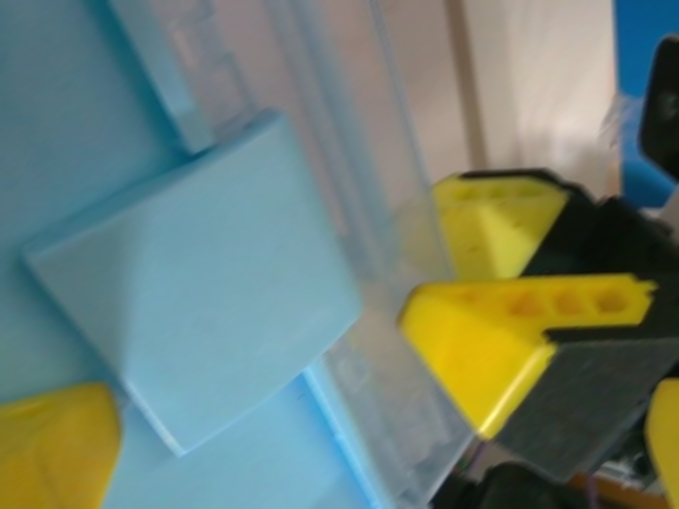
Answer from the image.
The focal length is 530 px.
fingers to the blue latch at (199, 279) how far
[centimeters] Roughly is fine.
4 centimetres
